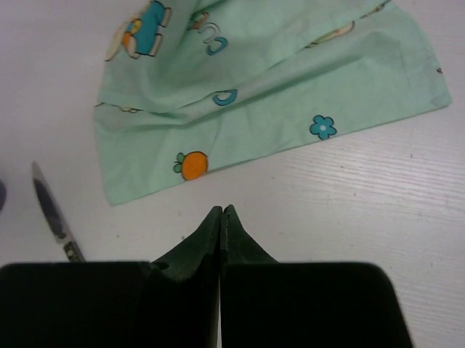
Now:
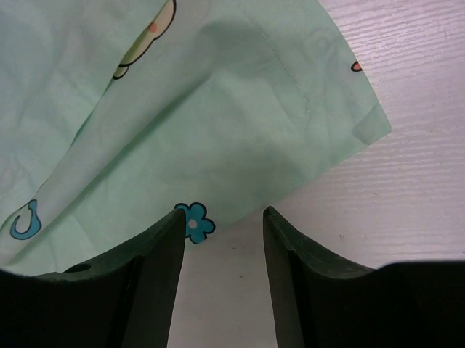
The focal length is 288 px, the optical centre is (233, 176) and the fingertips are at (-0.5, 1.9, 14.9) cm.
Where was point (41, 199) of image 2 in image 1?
[237, 88]
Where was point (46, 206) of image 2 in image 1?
[238, 92]
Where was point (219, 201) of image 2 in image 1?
[343, 119]
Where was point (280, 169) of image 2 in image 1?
[386, 110]
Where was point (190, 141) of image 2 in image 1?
[337, 86]
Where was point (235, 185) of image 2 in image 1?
[356, 113]
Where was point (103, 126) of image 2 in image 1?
[290, 66]
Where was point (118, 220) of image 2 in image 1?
[273, 116]
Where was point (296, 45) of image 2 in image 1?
[412, 53]
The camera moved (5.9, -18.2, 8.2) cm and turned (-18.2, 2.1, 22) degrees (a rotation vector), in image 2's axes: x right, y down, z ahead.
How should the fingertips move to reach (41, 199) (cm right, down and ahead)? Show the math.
Same point in image 1: (237, 88)
Lens distortion: small
Corrected for the turn = (237, 88) rotated by (18.2, -2.1, -22) degrees = (168, -17)
Parallax in y = -17 - 199 = -216 px
Pixels from centre = -17 - 176 = -193 px
Depth = (focal length * move down - pixels from centre * move ahead) / parallax = (288 * (-18.2) - (-193) * 8.2) / (-216) = (-5241.6 - (-1582.6)) / (-216) = -3659 / (-216) = 16.9 cm
Right of the camera ≈ -11.5 cm
Down from the camera ≈ 1.4 cm
Offset = (right, down, depth) - fingertips = (-11.5, 1.4, 16.9) - (-0.5, 1.9, 14.9) = (-11.0, -0.5, 2.0) cm
Would the fingertips close on that exact spot? no
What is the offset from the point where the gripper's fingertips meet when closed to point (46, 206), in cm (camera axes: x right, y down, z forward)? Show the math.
Same point in image 1: (238, 92)
Lens distortion: small
Corrected for the turn = (238, 92) rotated by (18.2, -2.1, -22) degrees = (171, -12)
Parallax in y = -12 - 206 = -218 px
Pixels from centre = -12 - 176 = -188 px
Depth = (focal length * move down - pixels from centre * move ahead) / parallax = (288 * (-18.2) - (-188) * 8.2) / (-218) = (-5241.6 - (-1541.6)) / (-218) = -3700 / (-218) = 17.0 cm
Right of the camera ≈ -11.2 cm
Down from the camera ≈ 1.8 cm
Offset = (right, down, depth) - fingertips = (-11.2, 1.8, 17.0) - (-0.5, 1.9, 14.9) = (-10.7, -0.1, 2.1) cm
Would the fingertips close on that exact spot? no
